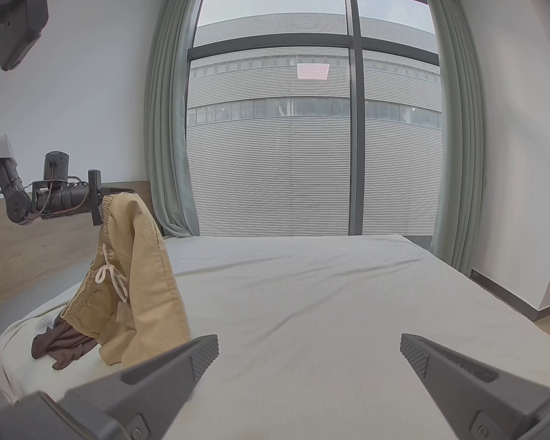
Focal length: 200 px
For the spot at pixel 361,320 versus the spot at pixel 388,146, closer to the camera is the spot at pixel 361,320.
The spot at pixel 417,200 has a depth from the camera of 1.32 meters.
Straight-line distance, the spot at pixel 361,320 to the spot at pixel 246,120: 1.55 meters.
The distance of the spot at pixel 417,200 from the spot at pixel 343,178 is about 0.64 meters.
The spot at pixel 437,155 is at a depth of 1.23 meters.
The spot at pixel 343,178 sits 1.50 meters from the camera.
Relative to the camera, the spot at pixel 194,104 sits at a depth of 1.51 meters.
Measured from the camera, the spot at pixel 246,120 is 1.50 meters away.
